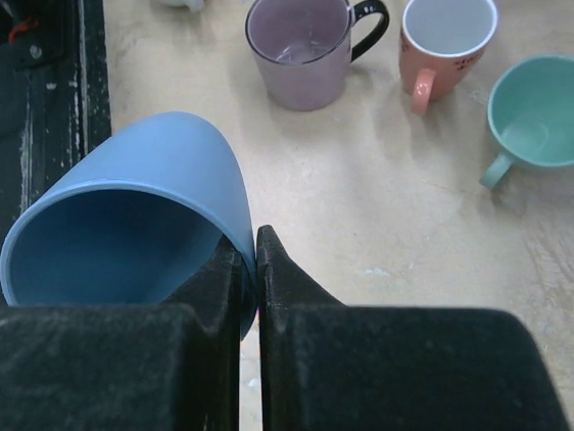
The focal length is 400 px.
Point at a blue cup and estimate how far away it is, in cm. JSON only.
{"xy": [137, 217], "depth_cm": 17.6}
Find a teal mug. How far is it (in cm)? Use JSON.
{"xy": [531, 98], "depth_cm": 33.4}
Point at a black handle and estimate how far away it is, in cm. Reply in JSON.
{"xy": [373, 6], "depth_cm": 33.4}
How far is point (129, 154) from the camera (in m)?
0.122
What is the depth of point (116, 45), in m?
0.484
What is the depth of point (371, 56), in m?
0.408
